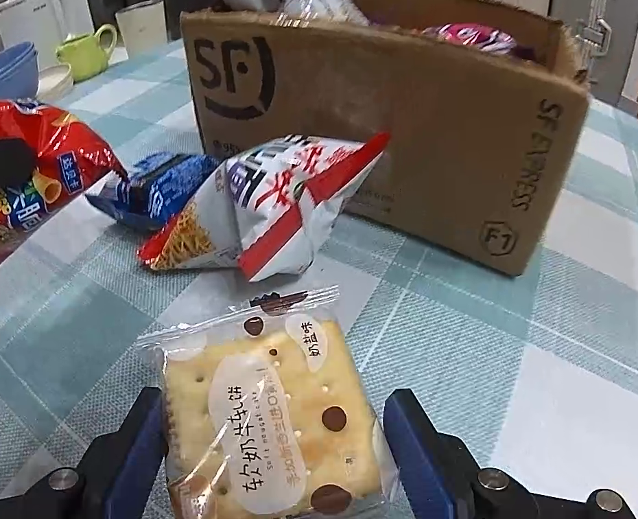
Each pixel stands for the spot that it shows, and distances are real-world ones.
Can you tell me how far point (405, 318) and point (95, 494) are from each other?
175 millimetres

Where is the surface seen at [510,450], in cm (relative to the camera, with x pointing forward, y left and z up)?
(16.0, -8.8, -8.2)

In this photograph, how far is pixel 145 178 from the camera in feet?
0.791

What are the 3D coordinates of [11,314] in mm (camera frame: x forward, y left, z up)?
(210, 190, -31)

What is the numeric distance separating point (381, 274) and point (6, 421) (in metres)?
0.219

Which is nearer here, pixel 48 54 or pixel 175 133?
pixel 175 133

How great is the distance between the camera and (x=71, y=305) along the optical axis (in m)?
0.219

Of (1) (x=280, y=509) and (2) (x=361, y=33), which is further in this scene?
(2) (x=361, y=33)

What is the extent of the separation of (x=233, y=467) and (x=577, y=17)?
216.1cm

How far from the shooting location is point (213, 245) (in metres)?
0.211

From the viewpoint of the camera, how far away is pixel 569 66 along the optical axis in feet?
0.567

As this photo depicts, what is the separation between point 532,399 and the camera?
0.178 metres

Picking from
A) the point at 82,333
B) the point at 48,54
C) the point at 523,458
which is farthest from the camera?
the point at 48,54

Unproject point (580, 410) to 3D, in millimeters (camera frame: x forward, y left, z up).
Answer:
(172, -133, -72)

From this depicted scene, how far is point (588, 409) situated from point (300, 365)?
16.6cm

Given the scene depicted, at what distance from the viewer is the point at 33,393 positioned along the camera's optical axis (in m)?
0.174

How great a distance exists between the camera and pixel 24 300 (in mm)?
219

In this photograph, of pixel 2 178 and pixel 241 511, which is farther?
pixel 2 178

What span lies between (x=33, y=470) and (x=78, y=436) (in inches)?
1.17

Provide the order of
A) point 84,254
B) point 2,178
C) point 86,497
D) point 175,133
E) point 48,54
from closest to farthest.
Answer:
point 86,497 < point 2,178 < point 84,254 < point 175,133 < point 48,54

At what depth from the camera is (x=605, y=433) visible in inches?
6.38

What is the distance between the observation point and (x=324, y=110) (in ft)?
0.733

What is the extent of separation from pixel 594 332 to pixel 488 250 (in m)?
0.082
